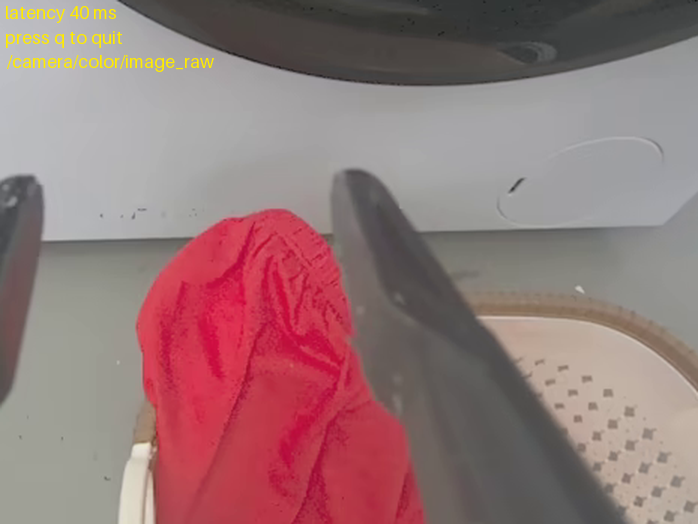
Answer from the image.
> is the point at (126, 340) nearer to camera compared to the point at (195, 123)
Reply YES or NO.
NO
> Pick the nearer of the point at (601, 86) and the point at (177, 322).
the point at (177, 322)
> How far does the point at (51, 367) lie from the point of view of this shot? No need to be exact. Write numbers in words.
five hundred millimetres
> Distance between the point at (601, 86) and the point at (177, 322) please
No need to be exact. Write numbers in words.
three hundred nineteen millimetres
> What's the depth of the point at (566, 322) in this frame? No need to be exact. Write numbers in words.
four hundred thirty-nine millimetres
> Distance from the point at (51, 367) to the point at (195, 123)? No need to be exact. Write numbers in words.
two hundred three millimetres
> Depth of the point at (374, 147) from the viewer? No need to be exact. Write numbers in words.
five hundred nine millimetres
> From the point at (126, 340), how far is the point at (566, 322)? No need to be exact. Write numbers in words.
two hundred eighty-eight millimetres
